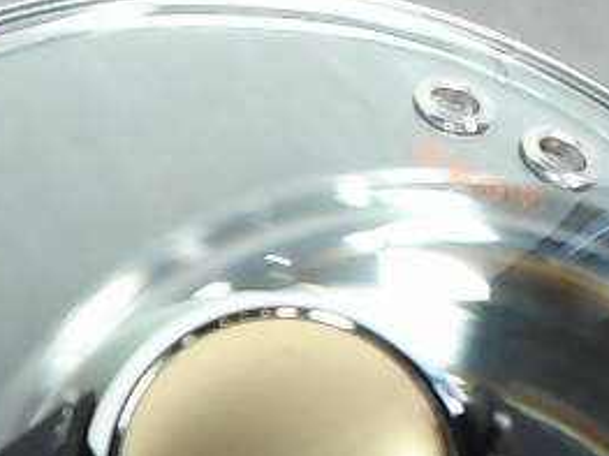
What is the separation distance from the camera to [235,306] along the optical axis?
0.12 m

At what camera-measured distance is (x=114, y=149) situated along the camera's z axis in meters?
0.19

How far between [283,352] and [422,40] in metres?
0.11

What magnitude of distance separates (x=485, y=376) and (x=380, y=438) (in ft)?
0.23

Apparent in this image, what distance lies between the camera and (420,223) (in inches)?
7.22

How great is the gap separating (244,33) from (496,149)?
53 mm

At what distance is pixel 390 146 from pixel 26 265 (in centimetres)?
6.9

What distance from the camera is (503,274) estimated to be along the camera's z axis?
0.18 metres

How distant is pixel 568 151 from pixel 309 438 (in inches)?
4.03

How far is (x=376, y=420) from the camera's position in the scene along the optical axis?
11.3cm

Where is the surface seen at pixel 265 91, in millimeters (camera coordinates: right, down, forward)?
(-7, -26, 198)

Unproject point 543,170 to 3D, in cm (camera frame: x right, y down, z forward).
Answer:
(4.3, -1.0, 19.1)

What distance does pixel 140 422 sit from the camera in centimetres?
11.2

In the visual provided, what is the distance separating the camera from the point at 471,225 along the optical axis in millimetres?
183

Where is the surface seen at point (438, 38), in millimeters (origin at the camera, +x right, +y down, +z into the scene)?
(26, -37, 206)

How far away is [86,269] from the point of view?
0.19m

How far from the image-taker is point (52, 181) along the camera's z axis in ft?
0.62

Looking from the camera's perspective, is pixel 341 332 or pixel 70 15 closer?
pixel 341 332

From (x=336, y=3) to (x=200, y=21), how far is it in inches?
1.08
